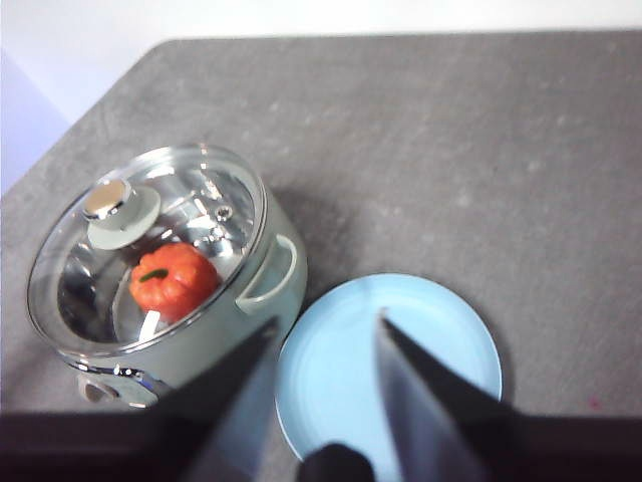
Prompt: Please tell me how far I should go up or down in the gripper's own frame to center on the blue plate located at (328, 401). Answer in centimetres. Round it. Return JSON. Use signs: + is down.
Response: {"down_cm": 22}

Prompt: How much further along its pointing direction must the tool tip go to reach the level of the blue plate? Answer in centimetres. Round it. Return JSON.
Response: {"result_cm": 22}

